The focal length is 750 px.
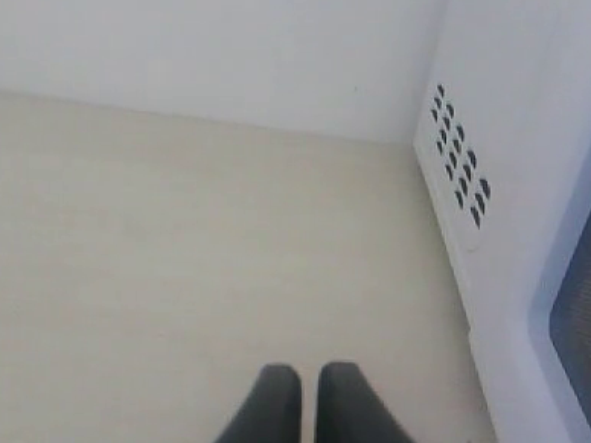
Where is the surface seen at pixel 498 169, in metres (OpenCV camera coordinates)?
(0.115, -0.029, 0.423)

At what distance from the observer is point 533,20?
39.7 cm

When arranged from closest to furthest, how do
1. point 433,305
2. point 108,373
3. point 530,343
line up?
1. point 530,343
2. point 108,373
3. point 433,305

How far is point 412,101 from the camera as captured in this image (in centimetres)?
66.4

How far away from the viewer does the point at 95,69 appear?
2.161 feet

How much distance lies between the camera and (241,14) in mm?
628

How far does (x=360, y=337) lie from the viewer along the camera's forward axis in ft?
1.47

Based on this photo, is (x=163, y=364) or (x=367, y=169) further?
(x=367, y=169)

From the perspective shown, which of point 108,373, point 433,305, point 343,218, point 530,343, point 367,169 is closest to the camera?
point 530,343

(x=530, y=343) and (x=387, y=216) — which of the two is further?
(x=387, y=216)

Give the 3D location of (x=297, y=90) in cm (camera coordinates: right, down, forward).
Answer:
(0.2, -11.5, 66.3)

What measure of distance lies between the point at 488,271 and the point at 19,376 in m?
0.26

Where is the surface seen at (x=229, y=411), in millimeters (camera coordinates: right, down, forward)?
(-34, 97, 381)

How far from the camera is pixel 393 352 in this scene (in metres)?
0.44

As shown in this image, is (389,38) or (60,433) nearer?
(60,433)

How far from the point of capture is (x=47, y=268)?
468 mm

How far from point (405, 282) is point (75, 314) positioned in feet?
0.70

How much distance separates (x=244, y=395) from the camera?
393mm

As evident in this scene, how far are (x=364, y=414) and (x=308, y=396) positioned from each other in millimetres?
13

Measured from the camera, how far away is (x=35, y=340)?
1.348 ft

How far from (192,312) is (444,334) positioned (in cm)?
15.5

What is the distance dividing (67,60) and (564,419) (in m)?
0.52

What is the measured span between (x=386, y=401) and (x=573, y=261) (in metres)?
0.13
